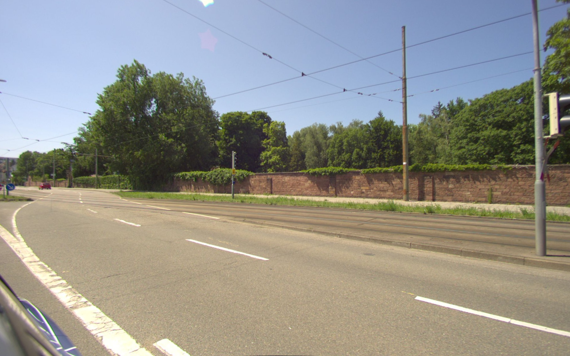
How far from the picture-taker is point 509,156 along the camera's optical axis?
148ft

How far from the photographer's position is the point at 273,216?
12.8 metres

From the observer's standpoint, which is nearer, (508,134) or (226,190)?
(226,190)

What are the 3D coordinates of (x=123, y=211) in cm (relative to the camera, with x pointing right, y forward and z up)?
(-830, 1571, -176)

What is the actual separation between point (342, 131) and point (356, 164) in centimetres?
1439

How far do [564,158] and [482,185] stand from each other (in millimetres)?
41977

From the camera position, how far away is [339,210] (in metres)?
15.2

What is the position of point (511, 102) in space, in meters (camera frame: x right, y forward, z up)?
(36.04, 46.13, 11.26)

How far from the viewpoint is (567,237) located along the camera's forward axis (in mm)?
7577

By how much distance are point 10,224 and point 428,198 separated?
20.1 m

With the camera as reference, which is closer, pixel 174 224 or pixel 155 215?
pixel 174 224

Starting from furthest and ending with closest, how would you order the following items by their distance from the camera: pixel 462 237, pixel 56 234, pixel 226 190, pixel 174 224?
pixel 226 190 > pixel 174 224 > pixel 56 234 > pixel 462 237

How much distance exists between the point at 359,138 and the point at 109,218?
2535 inches

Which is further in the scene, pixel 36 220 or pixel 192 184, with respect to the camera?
pixel 192 184

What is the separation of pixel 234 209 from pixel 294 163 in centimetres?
6372

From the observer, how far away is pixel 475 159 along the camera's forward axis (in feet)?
157

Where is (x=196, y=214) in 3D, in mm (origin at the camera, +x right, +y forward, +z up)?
(-3841, 13507, -1678)

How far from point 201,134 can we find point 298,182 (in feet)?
70.5

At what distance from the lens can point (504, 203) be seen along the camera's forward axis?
15.8m

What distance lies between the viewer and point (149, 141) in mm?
40625

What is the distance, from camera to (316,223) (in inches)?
406

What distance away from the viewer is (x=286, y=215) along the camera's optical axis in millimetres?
12930

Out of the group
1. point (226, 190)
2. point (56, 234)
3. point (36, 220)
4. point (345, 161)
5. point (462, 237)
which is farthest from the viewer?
point (345, 161)
